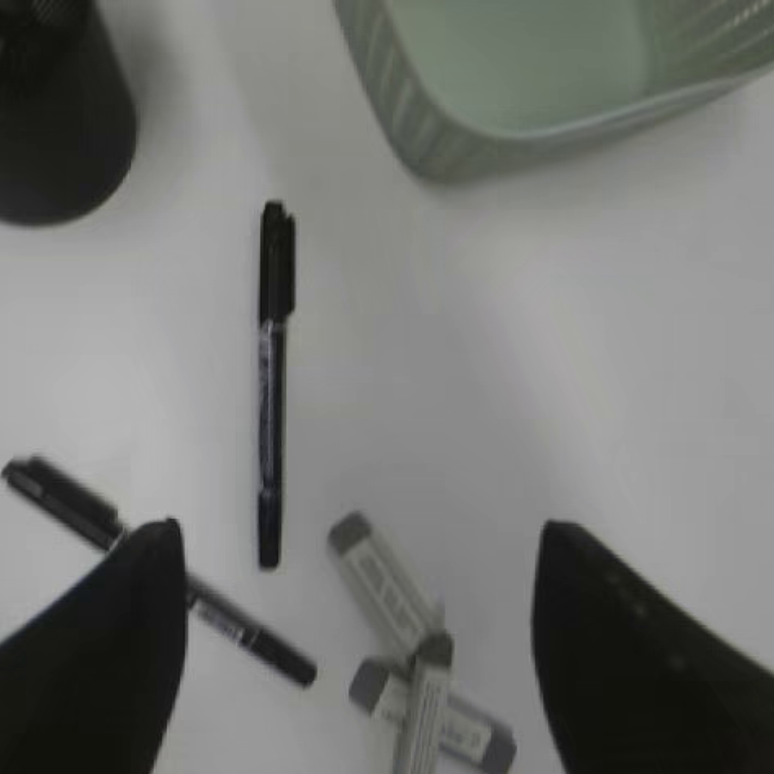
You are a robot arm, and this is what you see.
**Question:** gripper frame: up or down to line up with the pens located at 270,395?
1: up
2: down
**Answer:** 2

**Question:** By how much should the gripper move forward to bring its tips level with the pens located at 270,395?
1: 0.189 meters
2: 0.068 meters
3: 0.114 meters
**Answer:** 1

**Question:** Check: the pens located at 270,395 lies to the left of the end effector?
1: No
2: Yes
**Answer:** 2

